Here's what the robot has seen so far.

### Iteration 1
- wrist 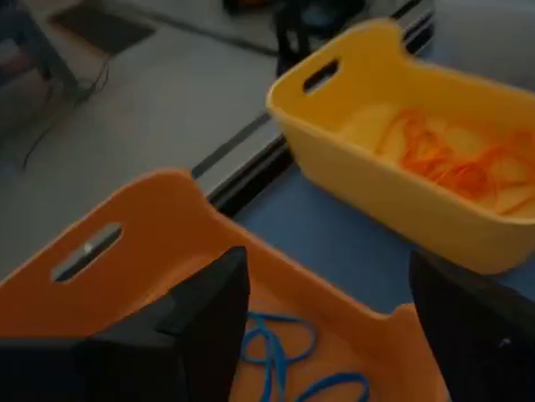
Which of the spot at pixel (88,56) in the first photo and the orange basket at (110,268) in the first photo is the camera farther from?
The spot at pixel (88,56) in the first photo.
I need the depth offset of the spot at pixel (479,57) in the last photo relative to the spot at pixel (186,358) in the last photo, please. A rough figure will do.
25 cm.

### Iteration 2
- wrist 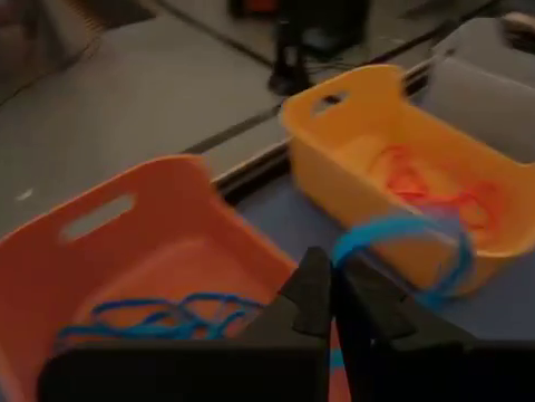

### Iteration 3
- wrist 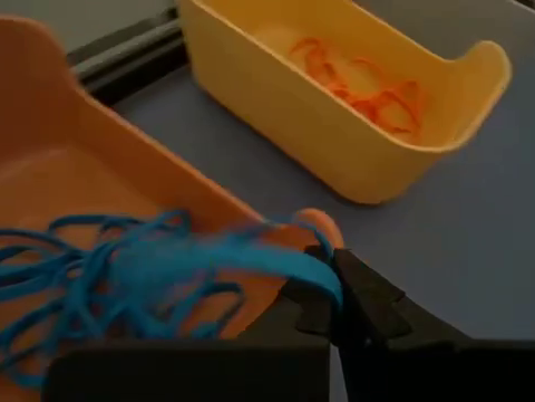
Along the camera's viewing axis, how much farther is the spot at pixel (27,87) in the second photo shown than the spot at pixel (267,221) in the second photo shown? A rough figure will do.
186 cm.

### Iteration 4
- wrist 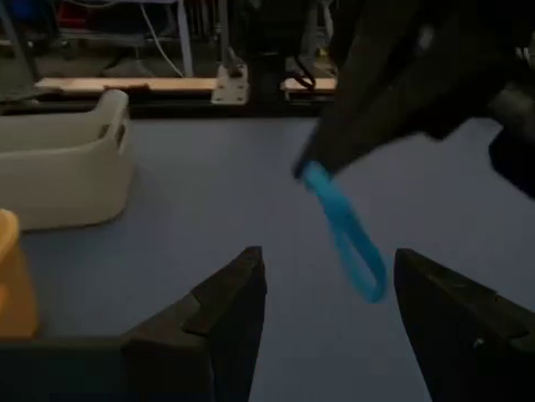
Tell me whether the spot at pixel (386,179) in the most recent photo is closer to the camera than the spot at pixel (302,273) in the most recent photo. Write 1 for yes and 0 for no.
0
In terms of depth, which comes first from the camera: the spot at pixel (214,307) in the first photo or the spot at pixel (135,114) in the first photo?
The spot at pixel (214,307) in the first photo.
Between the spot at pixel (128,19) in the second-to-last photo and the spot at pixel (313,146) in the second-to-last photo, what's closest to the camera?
The spot at pixel (313,146) in the second-to-last photo.
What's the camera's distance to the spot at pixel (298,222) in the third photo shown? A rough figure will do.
15 cm.
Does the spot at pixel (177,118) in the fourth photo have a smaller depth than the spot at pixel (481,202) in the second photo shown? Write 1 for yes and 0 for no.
0
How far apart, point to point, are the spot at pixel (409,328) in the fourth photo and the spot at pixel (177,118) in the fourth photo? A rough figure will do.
51 cm.
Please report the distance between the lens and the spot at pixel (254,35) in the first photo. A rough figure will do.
245 cm.
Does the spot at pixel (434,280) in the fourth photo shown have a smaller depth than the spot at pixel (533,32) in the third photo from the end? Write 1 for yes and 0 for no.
1
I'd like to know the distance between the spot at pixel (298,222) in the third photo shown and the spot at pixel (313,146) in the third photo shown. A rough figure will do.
9 cm.
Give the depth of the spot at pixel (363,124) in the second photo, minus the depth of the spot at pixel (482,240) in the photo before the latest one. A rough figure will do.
12 cm.
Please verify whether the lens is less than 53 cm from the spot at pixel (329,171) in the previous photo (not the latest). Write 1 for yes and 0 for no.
1
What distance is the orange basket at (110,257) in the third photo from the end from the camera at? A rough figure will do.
27 cm.
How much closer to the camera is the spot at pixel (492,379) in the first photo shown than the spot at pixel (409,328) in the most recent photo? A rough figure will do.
3 cm.
